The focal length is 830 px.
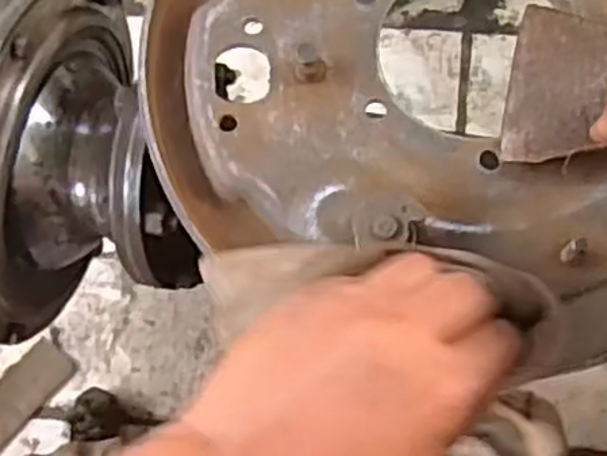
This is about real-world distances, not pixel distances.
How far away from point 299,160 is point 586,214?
5.10 inches

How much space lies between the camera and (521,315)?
32.8 centimetres

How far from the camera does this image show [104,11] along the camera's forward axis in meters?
0.487

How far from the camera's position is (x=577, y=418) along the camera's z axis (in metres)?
0.670

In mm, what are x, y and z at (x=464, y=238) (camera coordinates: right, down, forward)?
(71, 5, 357)

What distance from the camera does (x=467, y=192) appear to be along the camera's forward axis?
0.365 meters

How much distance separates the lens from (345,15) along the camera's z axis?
1.298 ft

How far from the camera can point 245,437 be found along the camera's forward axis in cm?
26.8

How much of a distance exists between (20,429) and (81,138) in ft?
1.261

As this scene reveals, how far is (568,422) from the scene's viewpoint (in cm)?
67.3

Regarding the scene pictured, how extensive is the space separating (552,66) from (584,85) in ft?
0.058

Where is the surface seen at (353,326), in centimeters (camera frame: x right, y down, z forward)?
(1.8, 3.3, 28.3)

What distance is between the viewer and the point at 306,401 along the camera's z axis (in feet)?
0.888

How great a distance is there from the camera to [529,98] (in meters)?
0.372

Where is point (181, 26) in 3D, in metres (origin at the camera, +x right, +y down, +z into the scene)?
(-0.056, -0.097, 0.412)
